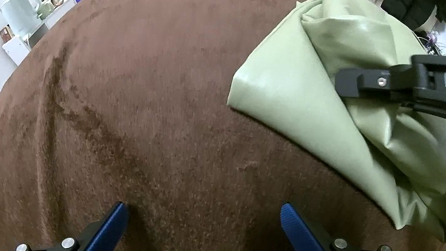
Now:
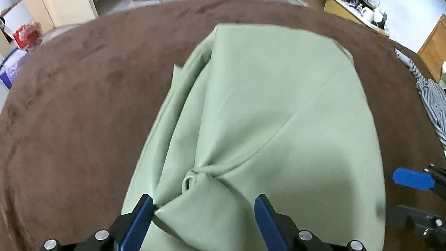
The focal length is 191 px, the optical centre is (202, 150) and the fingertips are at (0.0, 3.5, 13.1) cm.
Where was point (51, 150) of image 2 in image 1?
[149, 16]
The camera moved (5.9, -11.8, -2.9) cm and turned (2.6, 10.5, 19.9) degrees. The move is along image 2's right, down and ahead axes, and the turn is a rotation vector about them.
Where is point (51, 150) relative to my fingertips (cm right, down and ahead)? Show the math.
Same point in image 1: (149, 16)
Lens distortion: too large to triangulate
Depth by eye ≈ 19.9 cm
Right of the camera ≈ -20.4 cm
Down from the camera ≈ 0.1 cm
From the fingertips = (right, down, depth) − fingertips = (-20.4, 0.1, 19.9) − (0.0, 3.5, 13.1) = (-20.4, -3.4, 6.8) cm
Would the fingertips close on that exact spot? no
